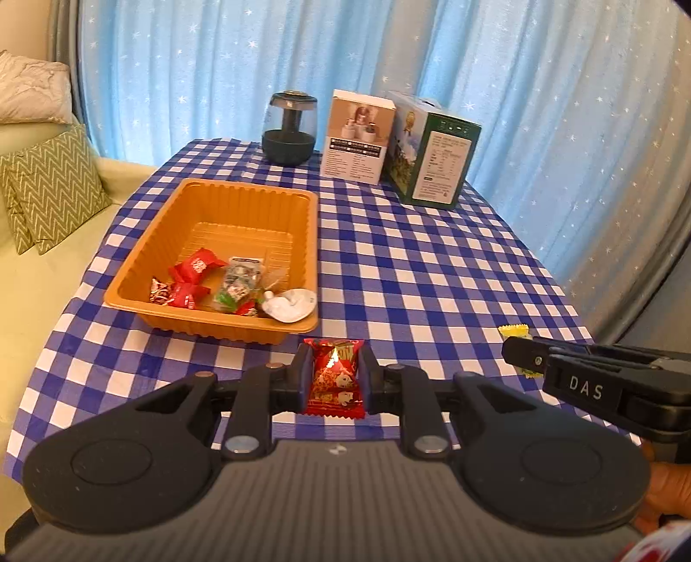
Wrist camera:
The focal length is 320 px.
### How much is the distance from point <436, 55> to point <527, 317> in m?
Best guess: 0.770 meters.

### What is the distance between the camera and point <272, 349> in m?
I'd estimate 0.336 meters.

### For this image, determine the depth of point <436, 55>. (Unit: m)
Roughly 0.756 meters.

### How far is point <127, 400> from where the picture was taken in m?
About 0.248 meters.

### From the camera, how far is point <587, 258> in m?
1.028 meters.

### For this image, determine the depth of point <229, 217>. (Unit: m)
About 0.484 meters from the camera.

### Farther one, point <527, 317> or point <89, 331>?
The more distant is point <527, 317>.

